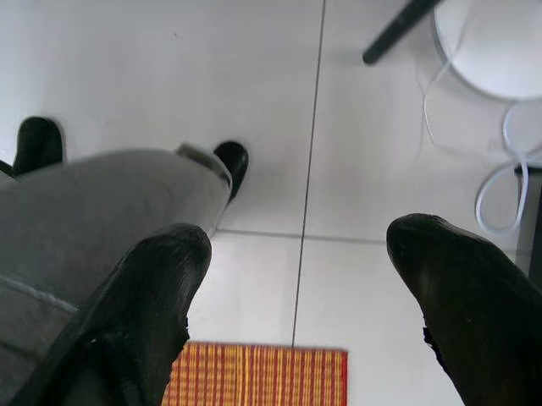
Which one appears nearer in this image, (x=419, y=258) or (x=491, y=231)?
(x=419, y=258)

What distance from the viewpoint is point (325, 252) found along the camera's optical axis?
2.072ft

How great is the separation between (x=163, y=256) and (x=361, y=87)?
58.8 centimetres

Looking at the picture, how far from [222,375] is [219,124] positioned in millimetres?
460

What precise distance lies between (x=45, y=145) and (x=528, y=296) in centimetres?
66.8

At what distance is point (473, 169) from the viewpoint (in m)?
0.617

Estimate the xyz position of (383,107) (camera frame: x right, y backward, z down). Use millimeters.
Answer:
(197, -602, -161)

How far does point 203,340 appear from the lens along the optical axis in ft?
2.073

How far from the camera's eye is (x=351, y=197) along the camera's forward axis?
618mm

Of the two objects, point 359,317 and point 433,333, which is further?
point 359,317

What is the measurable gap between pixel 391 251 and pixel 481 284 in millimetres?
39

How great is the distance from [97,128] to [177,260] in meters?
0.585

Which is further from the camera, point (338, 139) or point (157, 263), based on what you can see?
point (338, 139)

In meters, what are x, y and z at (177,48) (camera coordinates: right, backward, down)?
(-0.158, -0.580, -0.256)

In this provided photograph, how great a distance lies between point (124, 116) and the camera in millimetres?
581

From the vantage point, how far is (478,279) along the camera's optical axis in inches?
2.60

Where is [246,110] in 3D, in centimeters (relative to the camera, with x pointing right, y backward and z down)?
(-4.1, -59.4, -15.4)

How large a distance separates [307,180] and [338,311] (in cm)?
25.1

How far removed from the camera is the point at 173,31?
0.578m

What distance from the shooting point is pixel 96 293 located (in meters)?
0.066

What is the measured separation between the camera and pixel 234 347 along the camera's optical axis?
25.12 inches
